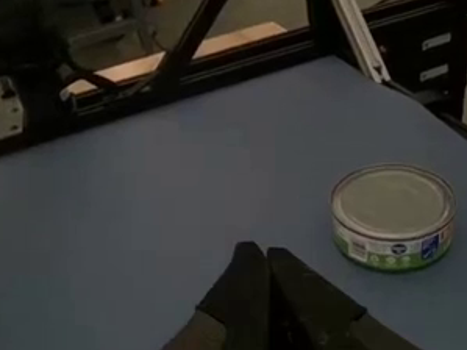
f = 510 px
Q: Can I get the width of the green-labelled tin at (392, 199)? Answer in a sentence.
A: In reality, the green-labelled tin at (392, 199) is 78mm wide.
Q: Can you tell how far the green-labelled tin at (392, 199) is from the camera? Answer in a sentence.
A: The estimated depth of the green-labelled tin at (392, 199) from the camera is 356mm.
